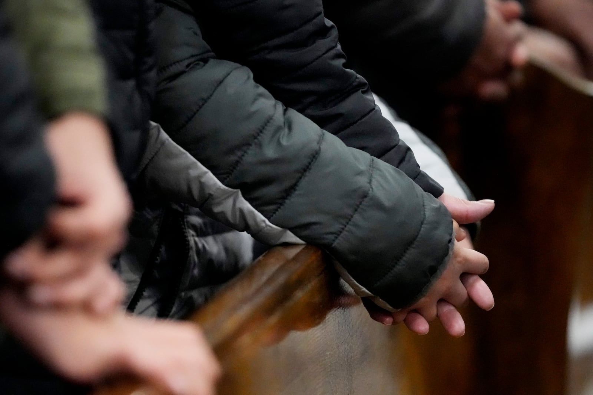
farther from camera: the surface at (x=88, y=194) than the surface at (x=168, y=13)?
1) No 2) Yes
1

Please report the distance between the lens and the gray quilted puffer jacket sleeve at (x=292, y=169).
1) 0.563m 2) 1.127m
2

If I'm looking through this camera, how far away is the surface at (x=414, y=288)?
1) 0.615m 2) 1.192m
2

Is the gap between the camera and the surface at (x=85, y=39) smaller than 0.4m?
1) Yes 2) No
2

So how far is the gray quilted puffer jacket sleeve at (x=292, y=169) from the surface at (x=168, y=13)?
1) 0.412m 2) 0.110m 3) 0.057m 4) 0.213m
4

